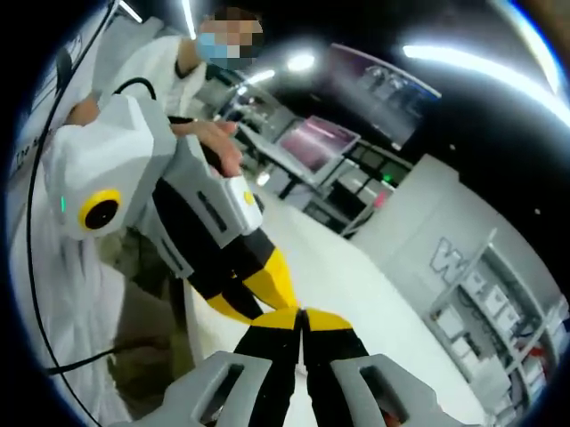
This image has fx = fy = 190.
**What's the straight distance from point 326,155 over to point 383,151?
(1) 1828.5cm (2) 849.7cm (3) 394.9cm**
(3) 394.9cm

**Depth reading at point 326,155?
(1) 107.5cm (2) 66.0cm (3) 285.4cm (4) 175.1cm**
(2) 66.0cm

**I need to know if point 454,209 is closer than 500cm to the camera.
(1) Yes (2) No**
(1) Yes

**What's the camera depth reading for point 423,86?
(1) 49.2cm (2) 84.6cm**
(1) 49.2cm

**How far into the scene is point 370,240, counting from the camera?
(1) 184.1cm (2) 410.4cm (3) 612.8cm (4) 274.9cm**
(4) 274.9cm

